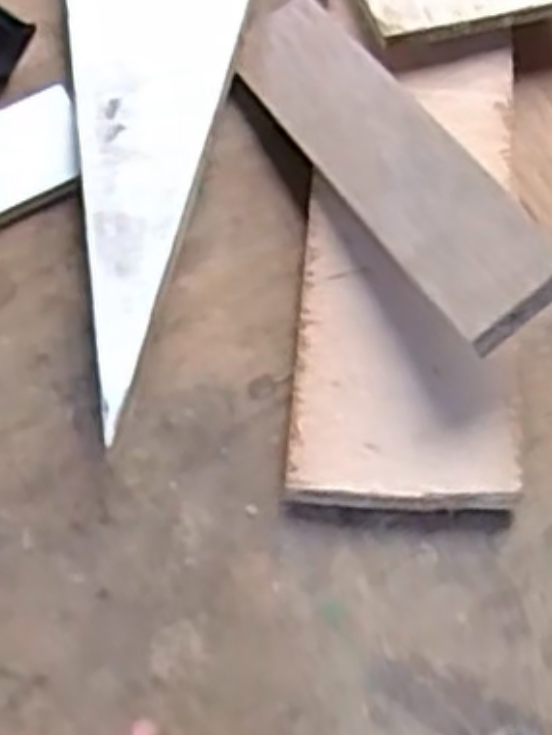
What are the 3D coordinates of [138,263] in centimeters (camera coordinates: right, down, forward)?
(-7.1, -5.4, 62.1)

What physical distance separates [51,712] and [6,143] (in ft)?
1.03

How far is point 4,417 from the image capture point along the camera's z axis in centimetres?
63.5

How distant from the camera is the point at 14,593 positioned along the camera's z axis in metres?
0.59

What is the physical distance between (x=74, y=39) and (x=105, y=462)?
0.908 ft

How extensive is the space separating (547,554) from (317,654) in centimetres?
12.2

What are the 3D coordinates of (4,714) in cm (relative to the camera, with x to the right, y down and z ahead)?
(-11.8, 15.0, 56.7)

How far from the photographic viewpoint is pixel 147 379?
0.65 metres

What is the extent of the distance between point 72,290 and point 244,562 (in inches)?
7.19

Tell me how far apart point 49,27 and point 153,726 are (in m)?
0.43

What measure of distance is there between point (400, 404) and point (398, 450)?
0.080ft

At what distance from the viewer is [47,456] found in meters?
0.62

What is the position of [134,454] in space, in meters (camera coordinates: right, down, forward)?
(-0.071, 0.042, 0.626)

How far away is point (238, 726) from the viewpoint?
0.56 meters

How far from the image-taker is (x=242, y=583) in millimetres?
590

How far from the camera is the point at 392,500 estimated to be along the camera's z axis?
59.7cm

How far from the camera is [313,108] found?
67.6 centimetres

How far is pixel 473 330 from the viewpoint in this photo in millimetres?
567
